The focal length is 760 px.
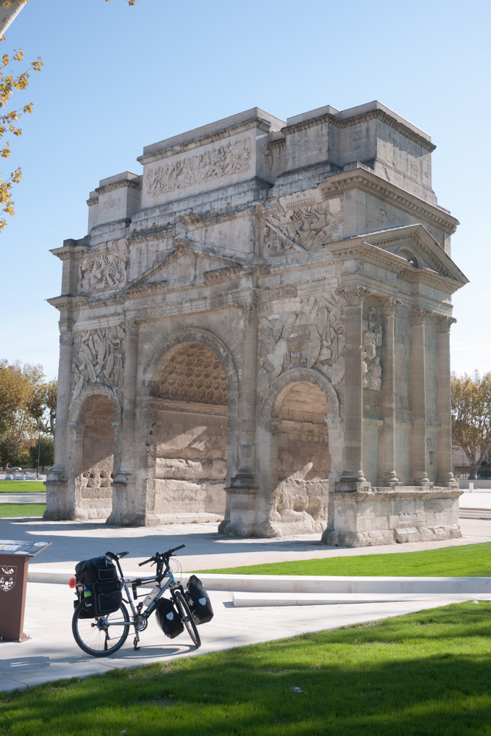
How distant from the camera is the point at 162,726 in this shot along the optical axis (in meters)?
5.07

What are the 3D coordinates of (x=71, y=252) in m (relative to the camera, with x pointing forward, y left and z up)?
(26.97, 6.13, 4.06)

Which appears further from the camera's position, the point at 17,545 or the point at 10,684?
the point at 17,545

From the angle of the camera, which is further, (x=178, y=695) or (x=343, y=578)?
(x=343, y=578)

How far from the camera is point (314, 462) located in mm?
21828

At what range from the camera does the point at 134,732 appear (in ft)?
16.1

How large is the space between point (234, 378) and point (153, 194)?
741 cm

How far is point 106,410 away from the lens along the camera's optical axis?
26.7 meters

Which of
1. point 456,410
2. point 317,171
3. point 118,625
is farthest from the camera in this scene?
point 456,410

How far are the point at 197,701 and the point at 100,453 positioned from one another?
70.6 feet

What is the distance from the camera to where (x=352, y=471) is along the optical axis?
18.0 metres

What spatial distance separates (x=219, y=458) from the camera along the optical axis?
2602cm

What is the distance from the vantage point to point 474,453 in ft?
225

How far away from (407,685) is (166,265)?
1869 centimetres

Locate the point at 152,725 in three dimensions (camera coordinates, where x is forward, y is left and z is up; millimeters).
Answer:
(5066, 616, -2365)

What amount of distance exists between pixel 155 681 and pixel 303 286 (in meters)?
14.6

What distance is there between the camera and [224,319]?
21.8m

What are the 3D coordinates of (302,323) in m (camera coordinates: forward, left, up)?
(19.89, -1.48, 1.16)

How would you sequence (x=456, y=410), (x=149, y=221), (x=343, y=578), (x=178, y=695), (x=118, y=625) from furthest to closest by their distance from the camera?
1. (x=456, y=410)
2. (x=149, y=221)
3. (x=343, y=578)
4. (x=118, y=625)
5. (x=178, y=695)

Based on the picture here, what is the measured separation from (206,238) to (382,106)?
608 centimetres

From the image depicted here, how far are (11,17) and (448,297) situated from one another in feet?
55.1

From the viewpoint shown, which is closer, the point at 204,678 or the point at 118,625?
the point at 204,678

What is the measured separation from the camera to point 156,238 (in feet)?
78.2
